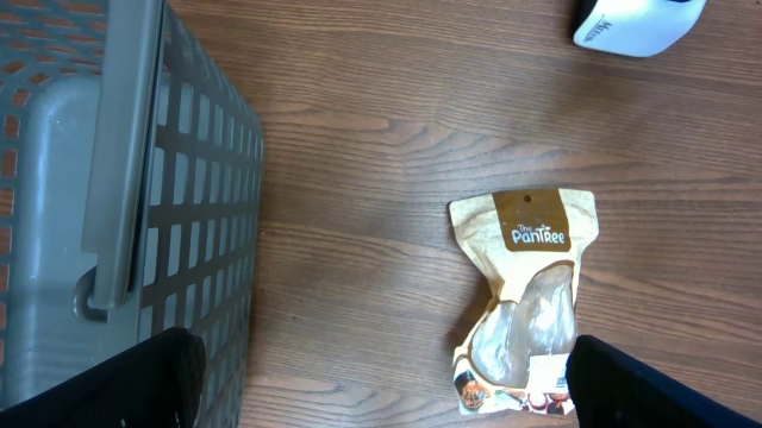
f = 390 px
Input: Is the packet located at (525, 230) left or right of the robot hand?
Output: Right
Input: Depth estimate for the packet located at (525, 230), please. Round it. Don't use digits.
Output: Thirty-seven centimetres
